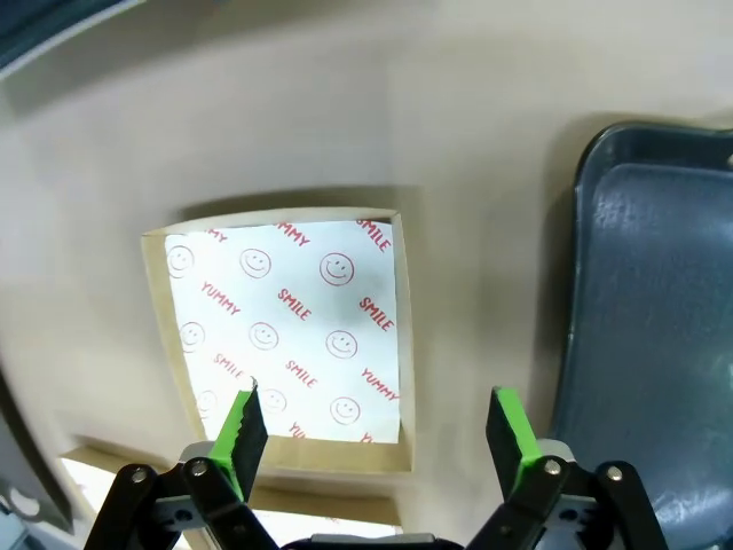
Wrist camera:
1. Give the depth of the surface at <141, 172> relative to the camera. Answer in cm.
20.9 centimetres
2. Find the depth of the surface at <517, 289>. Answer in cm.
20.1 centimetres
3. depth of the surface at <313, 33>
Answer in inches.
6.8 inches
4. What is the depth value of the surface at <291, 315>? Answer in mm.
224 millimetres
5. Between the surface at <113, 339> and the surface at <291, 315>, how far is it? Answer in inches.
5.6 inches
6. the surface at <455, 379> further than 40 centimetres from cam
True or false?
false
